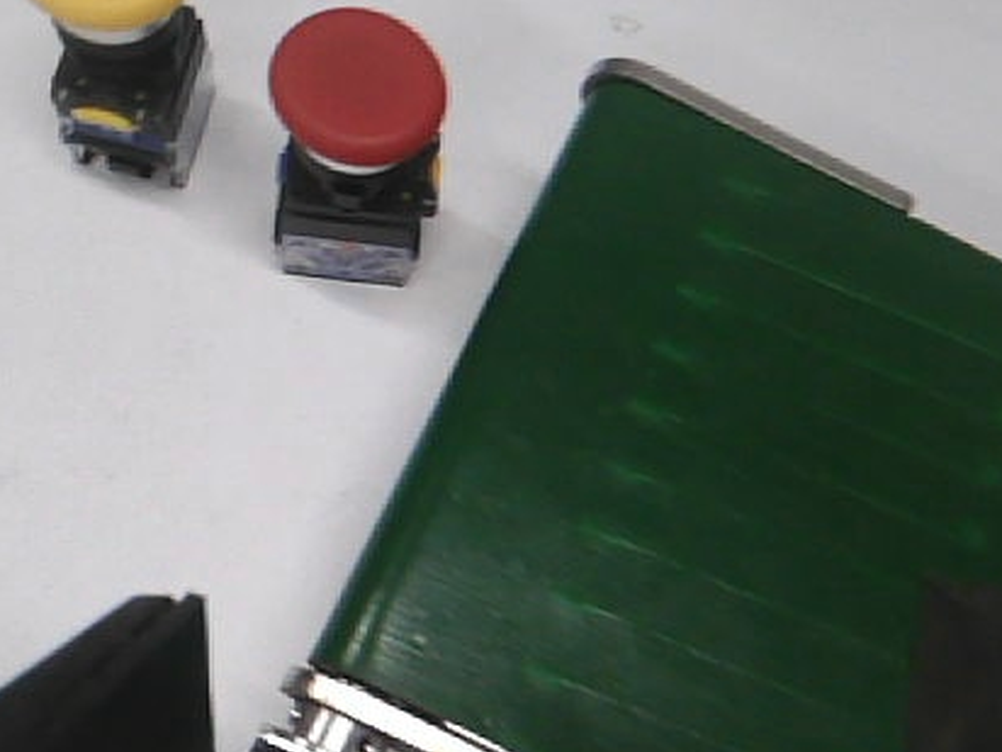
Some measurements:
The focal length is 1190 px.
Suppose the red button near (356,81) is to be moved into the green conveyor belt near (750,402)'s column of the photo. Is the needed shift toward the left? no
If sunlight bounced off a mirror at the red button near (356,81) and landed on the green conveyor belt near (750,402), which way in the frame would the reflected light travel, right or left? right
